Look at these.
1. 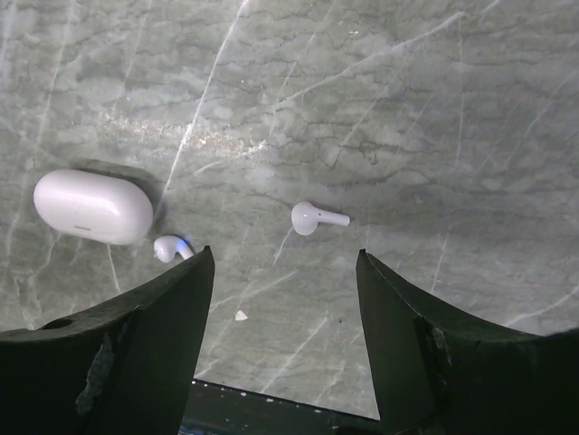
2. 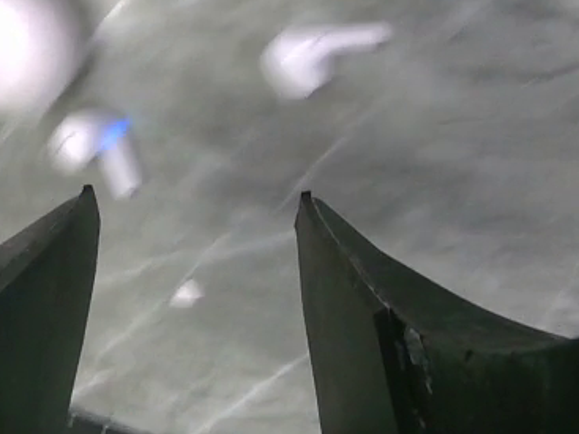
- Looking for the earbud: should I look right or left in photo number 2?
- left
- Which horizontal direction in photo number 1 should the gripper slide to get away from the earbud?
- right
